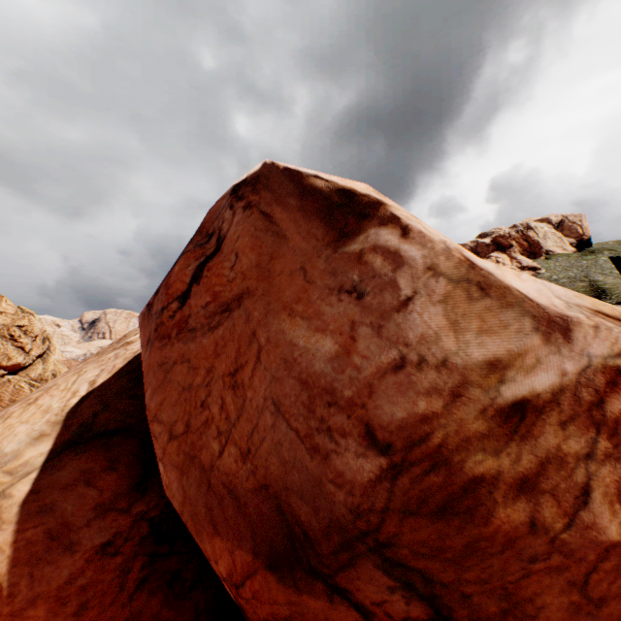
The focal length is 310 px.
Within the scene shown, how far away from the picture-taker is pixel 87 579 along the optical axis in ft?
23.9

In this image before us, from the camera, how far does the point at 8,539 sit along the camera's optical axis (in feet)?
24.1

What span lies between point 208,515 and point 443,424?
5.09 metres

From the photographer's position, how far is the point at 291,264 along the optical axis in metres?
5.73

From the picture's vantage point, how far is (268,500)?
504 centimetres

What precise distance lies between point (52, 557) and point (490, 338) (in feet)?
34.6

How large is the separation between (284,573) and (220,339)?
4.16 meters

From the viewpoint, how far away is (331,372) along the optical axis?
4.64m

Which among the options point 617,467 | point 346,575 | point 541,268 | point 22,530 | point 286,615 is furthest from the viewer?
point 541,268

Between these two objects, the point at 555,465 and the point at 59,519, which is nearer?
the point at 555,465

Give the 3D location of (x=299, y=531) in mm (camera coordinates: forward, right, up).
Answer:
(4566, -164, -3246)

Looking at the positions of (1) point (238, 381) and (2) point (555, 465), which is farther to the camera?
(1) point (238, 381)

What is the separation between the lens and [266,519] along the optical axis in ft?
16.6

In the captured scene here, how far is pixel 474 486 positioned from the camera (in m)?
3.72

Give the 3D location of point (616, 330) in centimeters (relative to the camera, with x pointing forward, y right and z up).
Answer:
(381, 376, -24)

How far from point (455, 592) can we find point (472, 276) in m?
4.04

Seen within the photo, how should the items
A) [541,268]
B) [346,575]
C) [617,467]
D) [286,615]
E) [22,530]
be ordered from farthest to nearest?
[541,268]
[22,530]
[286,615]
[346,575]
[617,467]

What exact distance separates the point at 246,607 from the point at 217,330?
198 inches

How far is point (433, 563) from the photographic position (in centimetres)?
384

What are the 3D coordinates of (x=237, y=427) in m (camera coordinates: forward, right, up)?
(5.70, -1.35, -2.15)

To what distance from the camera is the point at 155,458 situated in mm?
9273

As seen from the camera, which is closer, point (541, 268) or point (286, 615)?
point (286, 615)

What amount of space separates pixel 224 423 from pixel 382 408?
3344 millimetres
